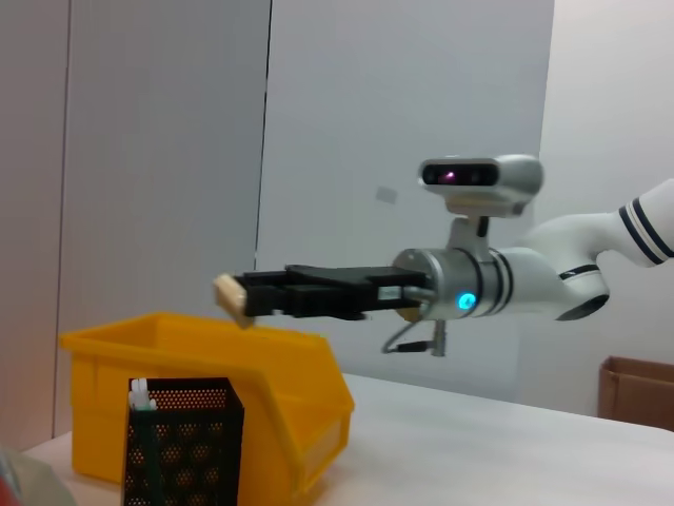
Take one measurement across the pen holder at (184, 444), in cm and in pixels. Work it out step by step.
Real size ≈ 7.1 cm
Opposite edges: (125, 441), (241, 441)
Size in the image = 241 - 125 = 116 px
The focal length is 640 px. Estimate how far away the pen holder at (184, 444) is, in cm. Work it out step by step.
Distance = focal length · real size / size in the image = 640 · 7.1 / 116 = 39.2 cm
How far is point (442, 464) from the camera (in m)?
0.630
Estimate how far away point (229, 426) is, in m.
0.414
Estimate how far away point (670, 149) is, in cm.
252.0
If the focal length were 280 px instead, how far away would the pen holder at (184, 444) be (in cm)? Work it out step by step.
Distance = focal length · real size / size in the image = 280 · 7.1 / 116 = 17.1 cm
